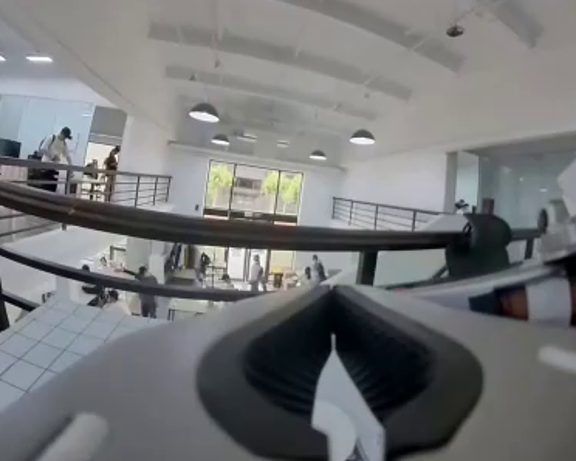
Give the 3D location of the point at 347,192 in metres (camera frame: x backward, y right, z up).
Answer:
(-6.399, 1.674, 1.039)

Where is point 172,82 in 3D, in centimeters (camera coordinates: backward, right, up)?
(-458.1, -285.2, 327.2)

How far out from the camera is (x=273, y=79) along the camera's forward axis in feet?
14.120

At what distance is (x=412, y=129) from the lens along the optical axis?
13.762 feet

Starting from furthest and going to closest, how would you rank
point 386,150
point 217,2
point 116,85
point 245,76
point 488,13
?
1. point 386,150
2. point 245,76
3. point 116,85
4. point 217,2
5. point 488,13

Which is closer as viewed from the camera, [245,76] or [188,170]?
[245,76]

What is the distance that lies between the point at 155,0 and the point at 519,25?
5241mm

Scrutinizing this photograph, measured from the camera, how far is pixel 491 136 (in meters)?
2.612

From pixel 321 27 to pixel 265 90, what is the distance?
2257 millimetres

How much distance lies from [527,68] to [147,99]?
22.693 ft

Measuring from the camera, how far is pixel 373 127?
5382 mm

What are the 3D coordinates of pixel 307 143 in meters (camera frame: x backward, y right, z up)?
(-6.175, 0.506, 2.419)

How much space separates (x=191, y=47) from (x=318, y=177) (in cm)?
441.8

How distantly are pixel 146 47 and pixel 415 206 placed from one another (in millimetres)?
6112

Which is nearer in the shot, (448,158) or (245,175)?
(448,158)

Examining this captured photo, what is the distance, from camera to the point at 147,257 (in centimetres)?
641.6

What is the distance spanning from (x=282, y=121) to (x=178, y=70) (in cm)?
289.3

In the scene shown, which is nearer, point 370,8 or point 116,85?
point 370,8

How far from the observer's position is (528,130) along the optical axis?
2.057 metres

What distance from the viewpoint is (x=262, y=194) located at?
6.435m

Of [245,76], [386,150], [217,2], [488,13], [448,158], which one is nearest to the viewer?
[488,13]

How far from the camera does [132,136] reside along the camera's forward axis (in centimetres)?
433.9

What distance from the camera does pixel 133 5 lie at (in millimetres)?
2239
